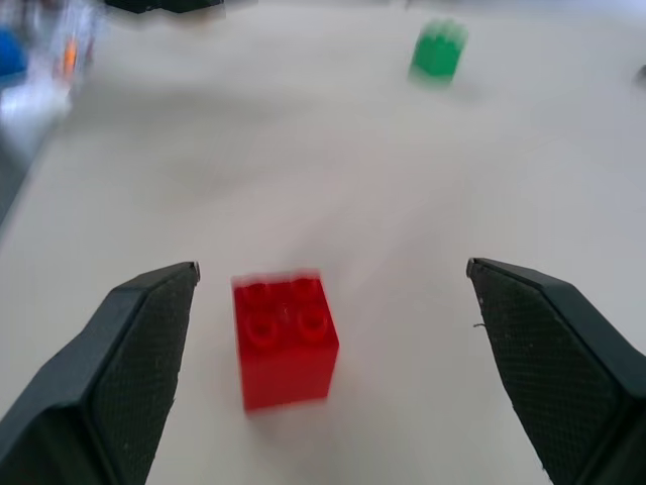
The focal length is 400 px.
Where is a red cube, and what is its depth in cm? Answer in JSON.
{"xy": [288, 341], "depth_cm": 12.7}
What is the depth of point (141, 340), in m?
0.068
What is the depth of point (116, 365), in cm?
6.0
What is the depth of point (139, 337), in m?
0.068
